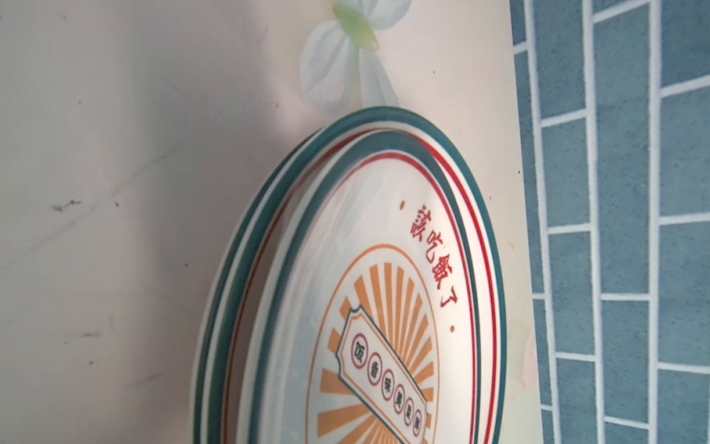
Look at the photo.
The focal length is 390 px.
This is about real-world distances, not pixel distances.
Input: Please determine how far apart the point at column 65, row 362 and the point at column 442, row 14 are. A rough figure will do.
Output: Around 262 mm, point to point.
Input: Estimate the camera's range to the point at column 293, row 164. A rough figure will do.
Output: About 116 mm.
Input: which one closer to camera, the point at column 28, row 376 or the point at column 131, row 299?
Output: The point at column 28, row 376, it seems.
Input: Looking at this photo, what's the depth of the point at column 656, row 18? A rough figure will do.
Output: 343 mm.
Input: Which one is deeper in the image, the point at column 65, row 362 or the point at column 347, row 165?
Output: The point at column 347, row 165 is the more distant one.
